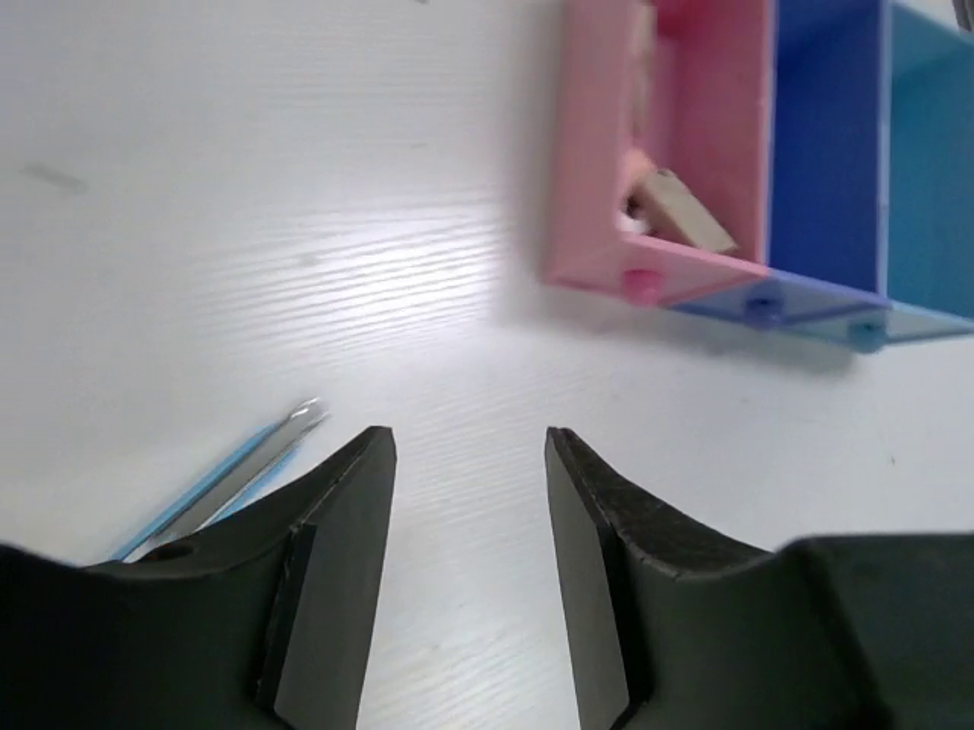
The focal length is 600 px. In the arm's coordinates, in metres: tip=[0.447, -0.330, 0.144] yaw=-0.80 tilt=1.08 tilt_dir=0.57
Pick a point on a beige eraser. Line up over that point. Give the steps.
Beige eraser: pixel (677, 216)
Where the gripper would land: (378, 451)
Error right in the image ≈ 0.131 m
Error up in the image ≈ 0.111 m
Image right, in the arm's axes = (cos(yaw), sin(yaw)) = (cos(-0.80), sin(-0.80)) = (0.697, -0.717)
Image up, in the arm's axes = (-sin(yaw), cos(yaw)) = (0.717, 0.697)
Move = error right × image right + error up × image up = 0.131 × (0.697, -0.717) + 0.111 × (0.717, 0.697) = (0.171, -0.017) m
Target = tip + move = (0.447, -0.330) + (0.171, -0.017) = (0.618, -0.347) m
Length of the move = √(0.171² + (-0.017)²) = 0.172 m
Lined up before the move (within 0.02 m)? 0.172 ≥ 0.02, so no
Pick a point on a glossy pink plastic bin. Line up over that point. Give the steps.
Glossy pink plastic bin: pixel (708, 136)
Where the gripper would land: (378, 451)
Error right in the image ≈ 0.162 m
Error up in the image ≈ 0.164 m
Image right, in the arm's axes = (cos(yaw), sin(yaw)) = (cos(-0.80), sin(-0.80)) = (0.697, -0.717)
Image up, in the arm's axes = (-sin(yaw), cos(yaw)) = (0.717, 0.697)
Move = error right × image right + error up × image up = 0.162 × (0.697, -0.717) + 0.164 × (0.717, 0.697) = (0.231, -0.002) m
Target = tip + move = (0.447, -0.330) + (0.231, -0.002) = (0.678, -0.332) m
Length of the move = √(0.231² + (-0.002)²) = 0.231 m
Lined up before the move (within 0.02 m)? 0.231 ≥ 0.02, so no
